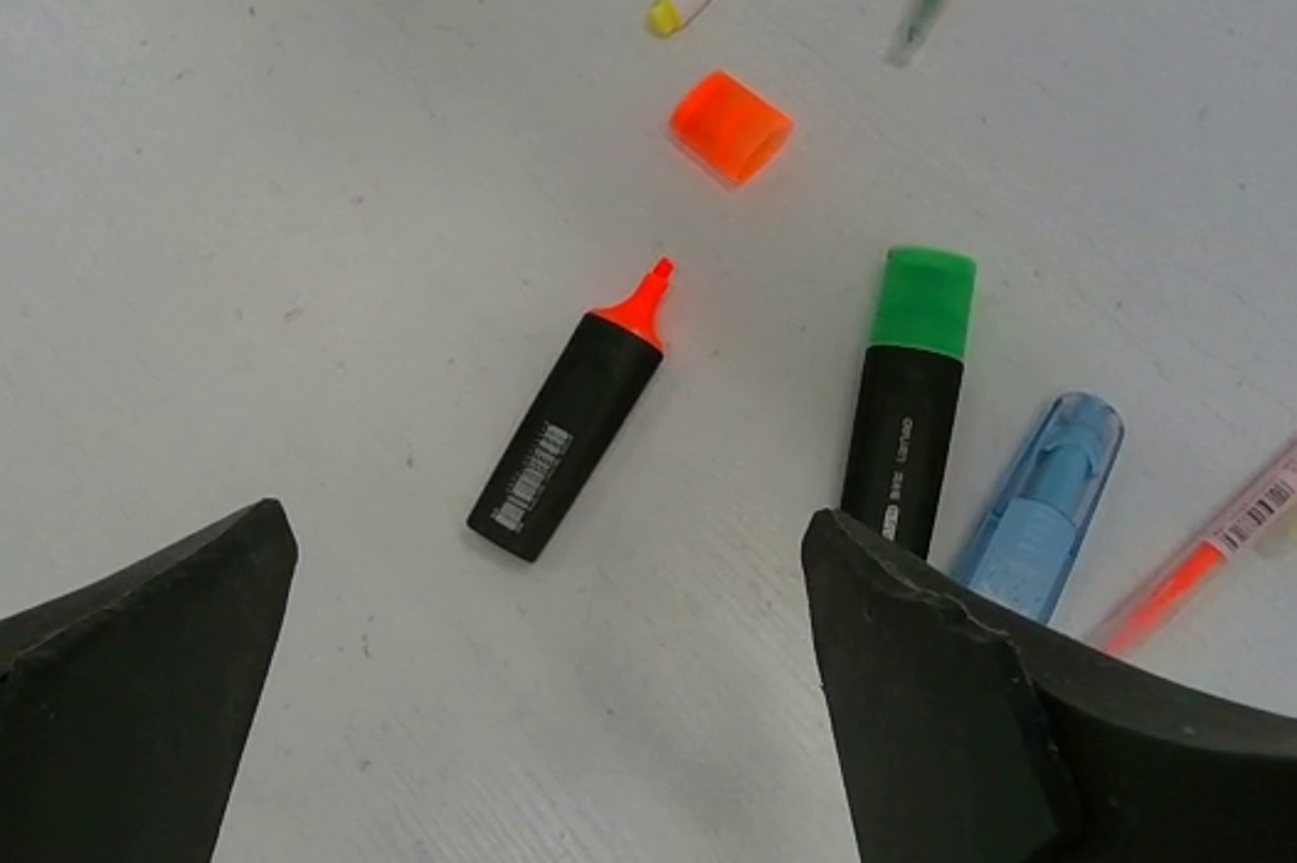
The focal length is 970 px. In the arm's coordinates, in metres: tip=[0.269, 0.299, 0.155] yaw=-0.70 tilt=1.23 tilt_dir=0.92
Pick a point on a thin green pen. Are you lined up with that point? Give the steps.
Thin green pen: pixel (920, 28)
Spot straight below the gripper: (625, 639)
Error right in the image ≈ 0.100 m
Error up in the image ≈ 0.197 m
Image right, in the arm's axes = (cos(yaw), sin(yaw)) = (cos(-0.70), sin(-0.70)) = (0.765, -0.644)
Image up, in the arm's axes = (-sin(yaw), cos(yaw)) = (0.644, 0.765)
Move = error right × image right + error up × image up = 0.100 × (0.765, -0.644) + 0.197 × (0.644, 0.765) = (0.203, 0.086) m
Goal = tip + move = (0.269, 0.299) + (0.203, 0.086) = (0.472, 0.385) m
Length of the move = √(0.203² + 0.086²) = 0.220 m
Lined up (within 0.02 m)? 0.220 ≥ 0.02, so no
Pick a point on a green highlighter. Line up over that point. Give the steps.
Green highlighter: pixel (911, 385)
Spot straight below the gripper: (625, 639)
Error right in the image ≈ 0.082 m
Error up in the image ≈ 0.068 m
Image right, in the arm's axes = (cos(yaw), sin(yaw)) = (cos(-0.70), sin(-0.70)) = (0.765, -0.644)
Image up, in the arm's axes = (-sin(yaw), cos(yaw)) = (0.644, 0.765)
Move = error right × image right + error up × image up = 0.082 × (0.765, -0.644) + 0.068 × (0.644, 0.765) = (0.107, -0.001) m
Goal = tip + move = (0.269, 0.299) + (0.107, -0.001) = (0.376, 0.298) m
Length of the move = √(0.107² + (-0.001)²) = 0.107 m
Lined up to begin with (within 0.02 m)? 0.107 ≥ 0.02, so no
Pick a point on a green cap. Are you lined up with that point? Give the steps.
Green cap: pixel (925, 287)
Spot straight below the gripper: (625, 639)
Error right in the image ≈ 0.088 m
Error up in the image ≈ 0.097 m
Image right, in the arm's axes = (cos(yaw), sin(yaw)) = (cos(-0.70), sin(-0.70)) = (0.765, -0.644)
Image up, in the arm's axes = (-sin(yaw), cos(yaw)) = (0.644, 0.765)
Move = error right × image right + error up × image up = 0.088 × (0.765, -0.644) + 0.097 × (0.644, 0.765) = (0.130, 0.018) m
Goal = tip + move = (0.269, 0.299) + (0.130, 0.018) = (0.399, 0.317) m
Length of the move = √(0.130² + 0.018²) = 0.131 m
Lined up (within 0.02 m)? 0.131 ≥ 0.02, so no
